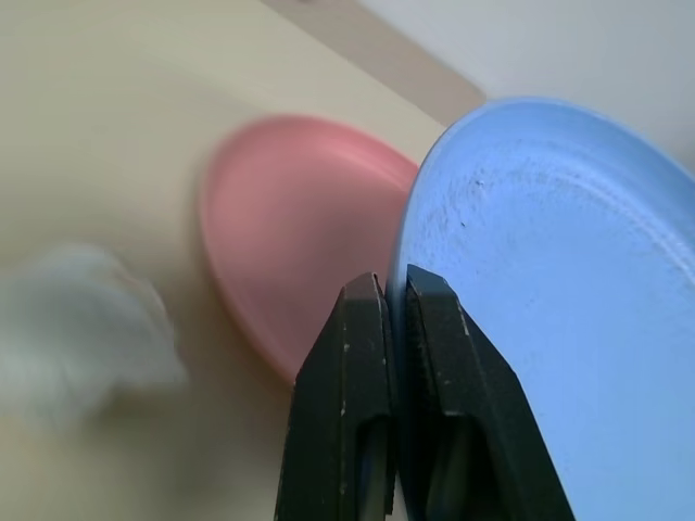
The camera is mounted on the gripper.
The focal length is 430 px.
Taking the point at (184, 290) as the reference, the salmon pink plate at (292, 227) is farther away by 5.2cm.
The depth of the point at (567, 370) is 13.2cm.
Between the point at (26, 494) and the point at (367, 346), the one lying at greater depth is the point at (26, 494).
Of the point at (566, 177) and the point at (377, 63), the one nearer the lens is the point at (566, 177).
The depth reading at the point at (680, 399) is 15.1cm.
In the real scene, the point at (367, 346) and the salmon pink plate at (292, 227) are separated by 16.5cm, point to point.
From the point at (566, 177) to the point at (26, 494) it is 20.8cm.
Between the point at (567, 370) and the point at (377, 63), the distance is 42.6cm.
